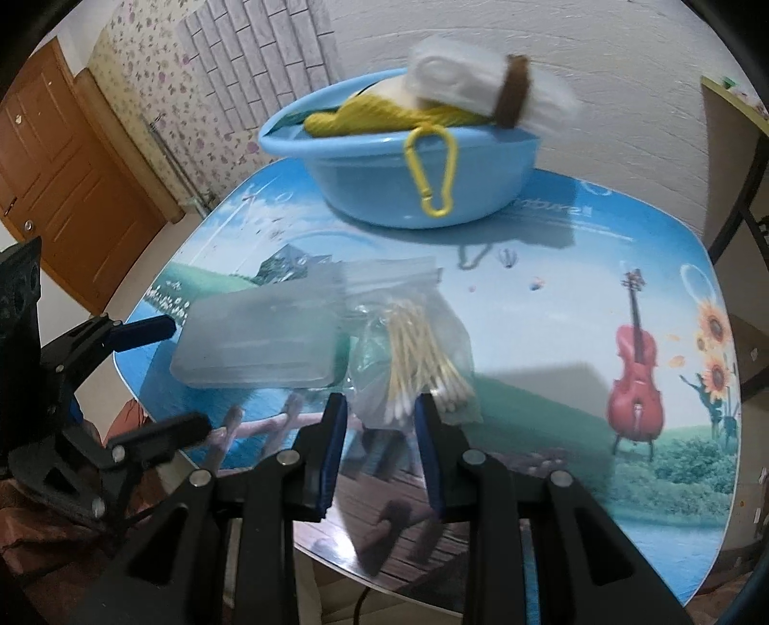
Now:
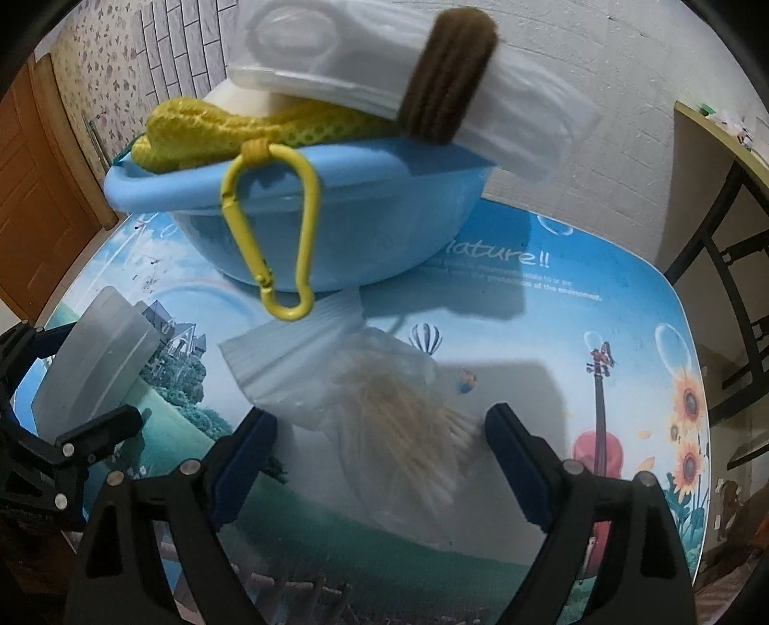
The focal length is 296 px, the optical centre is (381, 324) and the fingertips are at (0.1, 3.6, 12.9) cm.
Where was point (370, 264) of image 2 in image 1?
[467, 205]
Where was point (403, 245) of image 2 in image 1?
[489, 193]
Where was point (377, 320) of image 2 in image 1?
[472, 246]
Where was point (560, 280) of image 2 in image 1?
[600, 225]
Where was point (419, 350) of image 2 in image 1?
[503, 264]
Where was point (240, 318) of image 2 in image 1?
[369, 249]
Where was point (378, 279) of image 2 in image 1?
[470, 219]
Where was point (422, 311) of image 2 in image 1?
[503, 241]
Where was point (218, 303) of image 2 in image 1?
[347, 240]
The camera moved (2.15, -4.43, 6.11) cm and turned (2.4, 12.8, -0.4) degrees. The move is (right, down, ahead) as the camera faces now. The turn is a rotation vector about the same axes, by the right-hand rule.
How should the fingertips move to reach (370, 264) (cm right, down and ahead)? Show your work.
Same point in image 1: (467, 205)
Lens distortion: too large to triangulate
Depth by eye ≈ 12.9 cm
Right of the camera = (x - centre x) * depth / focal length = (370 - 381) * 12.9 / 296 = -0.5 cm
Down from the camera = (y - centre y) * depth / focal length = (264 - 324) * 12.9 / 296 = -2.6 cm
From the fingertips = (right, down, depth) - fingertips = (-0.5, -2.6, 12.9) - (0.1, 3.6, 12.9) = (-0.6, -6.2, 0.0) cm
Would closing now pinch that exact spot? no
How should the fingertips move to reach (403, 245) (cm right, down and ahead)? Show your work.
Same point in image 1: (489, 193)
Lens distortion: too large to triangulate
Depth by eye ≈ 12.4 cm
Right of the camera = (x - centre x) * depth / focal length = (403 - 381) * 12.4 / 296 = 0.9 cm
Down from the camera = (y - centre y) * depth / focal length = (245 - 324) * 12.4 / 296 = -3.3 cm
From the fingertips = (right, down, depth) - fingertips = (0.9, -3.3, 12.4) - (0.1, 3.6, 12.9) = (0.8, -6.9, -0.5) cm
Would closing now pinch that exact spot? no
